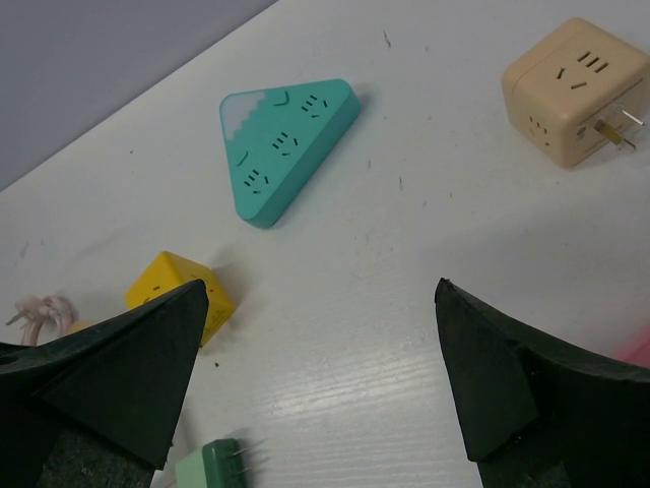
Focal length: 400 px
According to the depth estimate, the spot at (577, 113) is 8.5 in from the camera.
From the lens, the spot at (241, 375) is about 13.0 in away.
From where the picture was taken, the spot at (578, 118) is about 8.6 in away.
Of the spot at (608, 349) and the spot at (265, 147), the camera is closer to the spot at (608, 349).
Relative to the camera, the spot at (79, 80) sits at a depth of 21.9 in.
